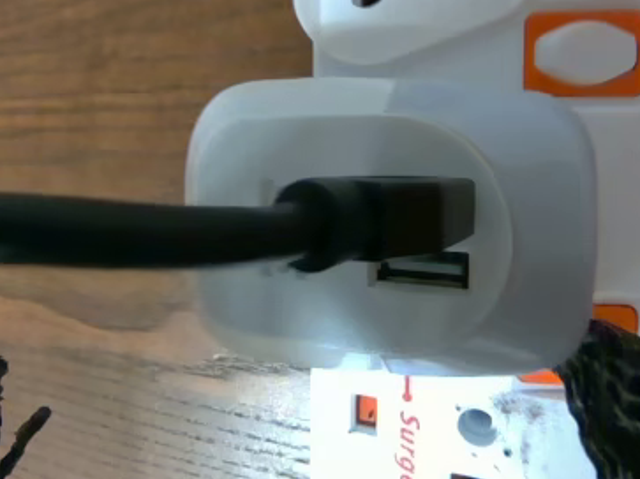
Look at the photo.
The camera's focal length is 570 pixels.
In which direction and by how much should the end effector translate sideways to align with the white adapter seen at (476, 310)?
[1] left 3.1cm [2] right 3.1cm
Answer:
2
